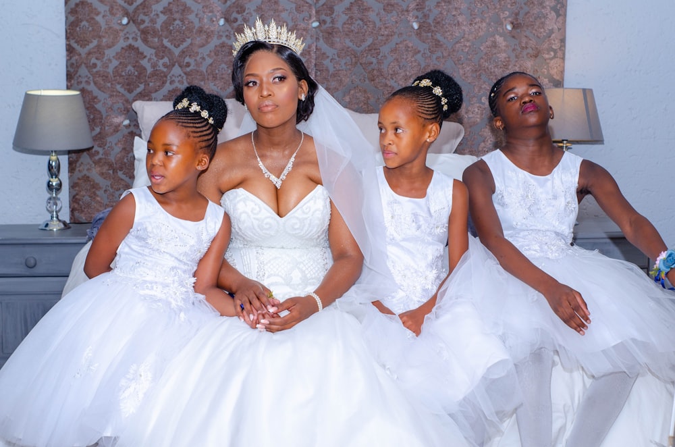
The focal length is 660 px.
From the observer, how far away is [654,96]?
4078 mm

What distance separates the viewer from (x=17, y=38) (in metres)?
3.67

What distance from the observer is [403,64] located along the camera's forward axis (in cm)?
378

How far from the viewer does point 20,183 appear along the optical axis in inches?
149

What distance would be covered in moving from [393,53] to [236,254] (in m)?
1.94

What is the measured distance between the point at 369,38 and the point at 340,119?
1.54m

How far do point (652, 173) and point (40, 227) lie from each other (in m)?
3.62

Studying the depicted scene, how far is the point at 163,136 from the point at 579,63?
2.89 m

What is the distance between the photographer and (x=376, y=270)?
7.25ft

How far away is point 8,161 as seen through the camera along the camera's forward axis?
3.76m

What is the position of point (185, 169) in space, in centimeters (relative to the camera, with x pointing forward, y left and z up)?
(208, 48, 17)

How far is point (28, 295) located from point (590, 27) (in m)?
3.49

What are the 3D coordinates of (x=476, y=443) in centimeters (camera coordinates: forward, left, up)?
(184, -39, -61)

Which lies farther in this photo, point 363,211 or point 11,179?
point 11,179

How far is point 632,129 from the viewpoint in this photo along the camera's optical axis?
4.10 m

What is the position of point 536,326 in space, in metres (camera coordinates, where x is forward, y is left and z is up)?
(1.96, -0.59, -0.31)

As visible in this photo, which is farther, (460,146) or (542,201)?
(460,146)

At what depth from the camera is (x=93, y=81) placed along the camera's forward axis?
11.9ft

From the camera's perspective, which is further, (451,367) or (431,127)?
(431,127)

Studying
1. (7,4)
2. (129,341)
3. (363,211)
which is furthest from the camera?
(7,4)

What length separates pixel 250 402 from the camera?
158 centimetres

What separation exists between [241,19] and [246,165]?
1.68 meters

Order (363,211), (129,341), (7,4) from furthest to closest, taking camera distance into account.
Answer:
(7,4)
(363,211)
(129,341)
